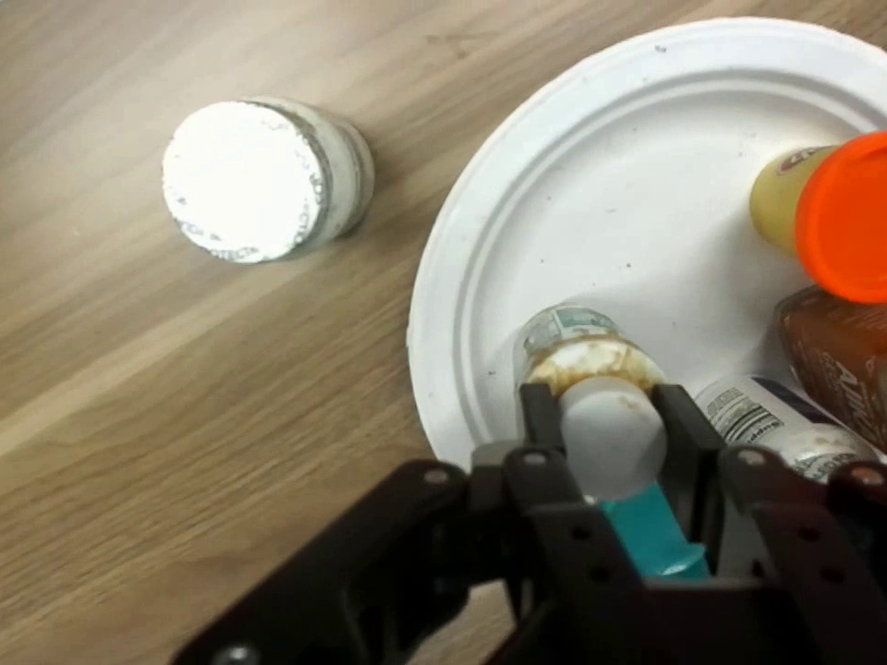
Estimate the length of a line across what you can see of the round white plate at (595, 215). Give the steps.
True size ≈ 13.1 cm
Edges: (628, 40), (727, 374)
Size in the image = √((727 − 628)² + (374 − 40)²) = 348 px
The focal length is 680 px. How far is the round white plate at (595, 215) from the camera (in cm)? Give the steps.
Distance from the camera = focal length × true size ÷ size in the image = 680 × 13.1 ÷ 348 = 25.6 cm
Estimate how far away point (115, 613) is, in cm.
29.2
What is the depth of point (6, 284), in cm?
25.4
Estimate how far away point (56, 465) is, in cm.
27.4
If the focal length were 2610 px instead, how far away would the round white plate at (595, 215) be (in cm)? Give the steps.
Distance from the camera = focal length × true size ÷ size in the image = 2610 × 13.1 ÷ 348 = 98.2 cm
